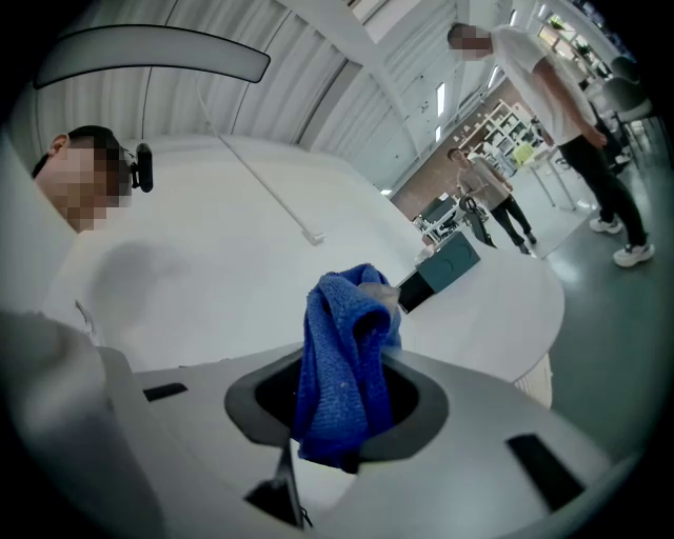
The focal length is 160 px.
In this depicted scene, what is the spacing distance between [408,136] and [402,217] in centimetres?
276.0

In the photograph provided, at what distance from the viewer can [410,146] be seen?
363.8cm

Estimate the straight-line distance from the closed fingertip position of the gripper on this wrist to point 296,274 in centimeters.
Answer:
50.7

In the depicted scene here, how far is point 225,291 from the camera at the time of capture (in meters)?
0.402

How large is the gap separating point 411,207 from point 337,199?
17.173ft

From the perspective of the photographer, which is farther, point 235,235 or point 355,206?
point 355,206

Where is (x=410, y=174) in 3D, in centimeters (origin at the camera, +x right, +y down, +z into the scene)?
(244.8, -321.1, 488.8)

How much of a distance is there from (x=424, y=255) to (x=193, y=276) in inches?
32.50

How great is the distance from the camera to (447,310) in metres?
0.502

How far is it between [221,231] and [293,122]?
1.555 meters

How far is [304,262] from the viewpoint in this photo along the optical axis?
2.123 ft

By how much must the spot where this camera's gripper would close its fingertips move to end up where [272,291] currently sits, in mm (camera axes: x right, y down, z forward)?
(-212, 29, 383)

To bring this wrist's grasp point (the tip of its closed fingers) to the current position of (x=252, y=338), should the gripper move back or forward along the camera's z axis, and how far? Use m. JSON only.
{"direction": "forward", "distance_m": 0.263}

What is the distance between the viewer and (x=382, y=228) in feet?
4.612

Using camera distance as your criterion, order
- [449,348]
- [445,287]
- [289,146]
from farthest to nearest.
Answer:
[289,146] → [445,287] → [449,348]

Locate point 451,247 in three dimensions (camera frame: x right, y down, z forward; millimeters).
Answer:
(453, -73, 574)

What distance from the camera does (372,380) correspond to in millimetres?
76

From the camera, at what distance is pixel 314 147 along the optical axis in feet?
5.220

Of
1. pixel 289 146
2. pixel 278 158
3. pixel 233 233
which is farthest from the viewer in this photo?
pixel 289 146

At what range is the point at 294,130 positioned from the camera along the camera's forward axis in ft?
4.493

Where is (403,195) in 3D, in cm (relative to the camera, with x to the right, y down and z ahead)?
(234.8, -260.6, 539.1)

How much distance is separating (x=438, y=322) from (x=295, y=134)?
2.068 meters

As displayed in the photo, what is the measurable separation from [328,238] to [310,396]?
2.616 ft

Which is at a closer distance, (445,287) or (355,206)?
(445,287)

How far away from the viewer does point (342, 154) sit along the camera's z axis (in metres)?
2.351

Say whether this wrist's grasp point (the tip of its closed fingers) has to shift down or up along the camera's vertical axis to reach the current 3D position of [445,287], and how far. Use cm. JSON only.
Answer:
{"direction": "down", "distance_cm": 4.3}

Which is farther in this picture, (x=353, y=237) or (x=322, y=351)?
(x=353, y=237)
